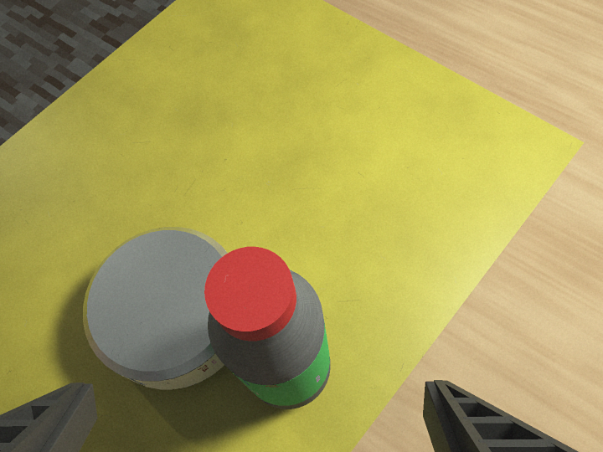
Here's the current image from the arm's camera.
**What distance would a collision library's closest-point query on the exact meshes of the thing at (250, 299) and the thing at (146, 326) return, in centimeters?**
0.5

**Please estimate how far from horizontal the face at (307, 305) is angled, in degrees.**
68

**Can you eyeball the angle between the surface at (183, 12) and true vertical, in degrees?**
90

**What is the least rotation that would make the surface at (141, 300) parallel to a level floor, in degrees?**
0

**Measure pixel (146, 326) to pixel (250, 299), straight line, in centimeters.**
11.9

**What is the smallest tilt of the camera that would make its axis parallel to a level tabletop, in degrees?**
64

